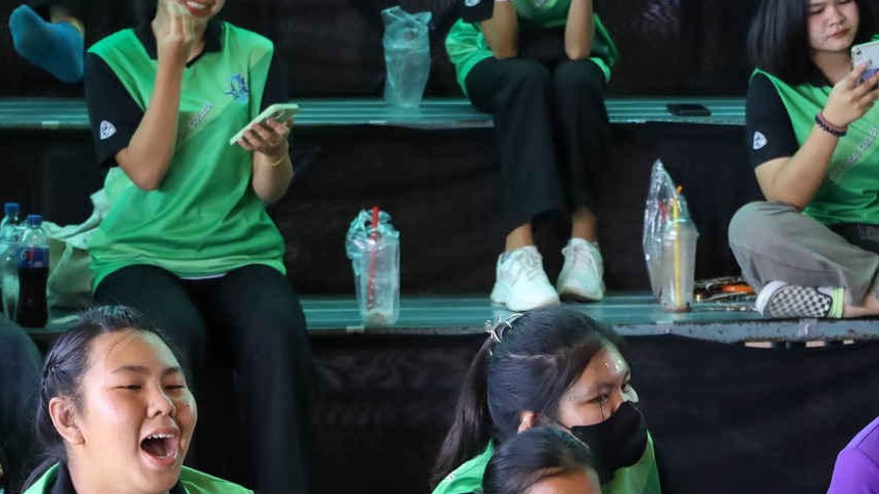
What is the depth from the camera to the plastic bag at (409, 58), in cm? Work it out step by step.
Edges: (399, 6), (399, 109)
True size across the line of sight ≈ 30.3 cm
Size in pixels = 109 - 6 = 103 px
Focal length ≈ 2150 px
Distance = focal length · true size / size in pixels = 2150 · 30.3 / 103 = 632.5 cm
